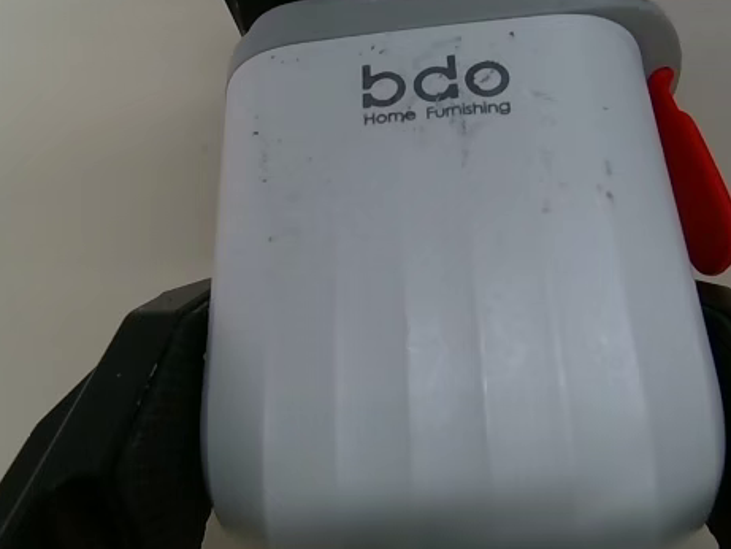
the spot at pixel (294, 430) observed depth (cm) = 6.5
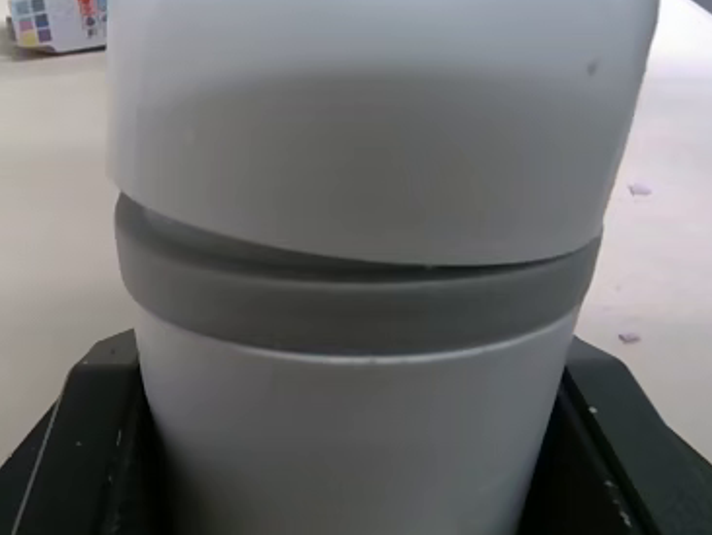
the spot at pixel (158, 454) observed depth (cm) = 7.1
